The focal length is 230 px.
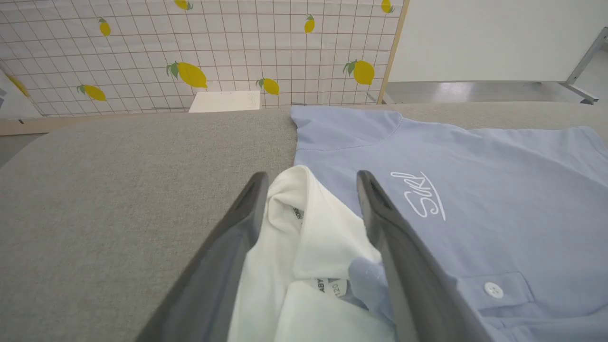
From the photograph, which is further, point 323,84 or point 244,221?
point 323,84

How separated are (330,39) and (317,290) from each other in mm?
762

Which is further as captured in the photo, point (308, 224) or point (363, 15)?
point (363, 15)

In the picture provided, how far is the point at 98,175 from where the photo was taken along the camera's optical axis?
9.62 inches

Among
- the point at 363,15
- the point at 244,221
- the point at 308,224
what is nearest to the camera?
the point at 244,221

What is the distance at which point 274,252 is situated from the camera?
0.184m

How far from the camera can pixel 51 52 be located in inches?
25.87

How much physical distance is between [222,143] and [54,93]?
89.9cm

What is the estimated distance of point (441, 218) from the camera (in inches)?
8.22

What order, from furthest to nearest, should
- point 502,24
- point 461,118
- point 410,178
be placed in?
1. point 502,24
2. point 461,118
3. point 410,178

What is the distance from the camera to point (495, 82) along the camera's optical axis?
118.3 cm

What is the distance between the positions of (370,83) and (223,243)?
2.957 ft

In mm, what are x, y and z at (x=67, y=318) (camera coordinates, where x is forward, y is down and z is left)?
(147, 107, 161)

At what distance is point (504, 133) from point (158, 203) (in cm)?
44.0

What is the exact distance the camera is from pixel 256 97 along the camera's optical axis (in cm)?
81.1

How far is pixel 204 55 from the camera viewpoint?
0.734 metres

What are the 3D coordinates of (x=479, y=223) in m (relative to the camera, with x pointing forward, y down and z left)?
(0.206, 0.056, -0.161)

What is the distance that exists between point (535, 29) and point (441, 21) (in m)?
0.485

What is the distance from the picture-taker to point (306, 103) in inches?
35.30

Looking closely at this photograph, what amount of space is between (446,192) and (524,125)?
0.783 ft

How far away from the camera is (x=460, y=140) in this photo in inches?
11.70

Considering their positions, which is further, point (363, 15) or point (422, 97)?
point (422, 97)

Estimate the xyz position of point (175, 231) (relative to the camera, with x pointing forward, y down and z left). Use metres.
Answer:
(0.196, 0.059, 0.108)
